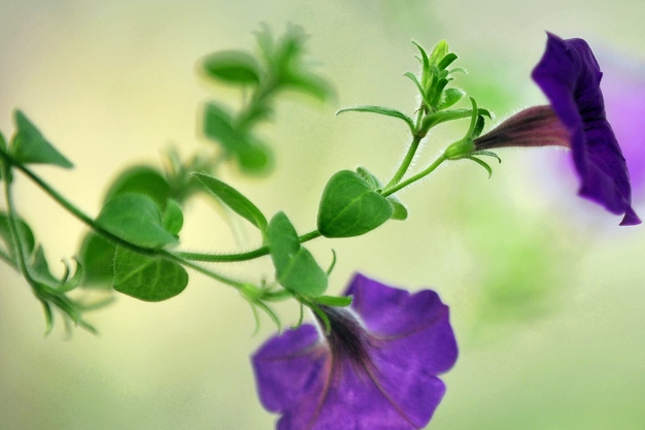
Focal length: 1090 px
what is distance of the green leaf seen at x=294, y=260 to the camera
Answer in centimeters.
The estimated depth of the green leaf seen at x=294, y=260 from the camera is 27.0 cm.
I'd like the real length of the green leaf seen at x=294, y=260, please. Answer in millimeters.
Measured along its longest side, the green leaf seen at x=294, y=260 is about 22 mm.
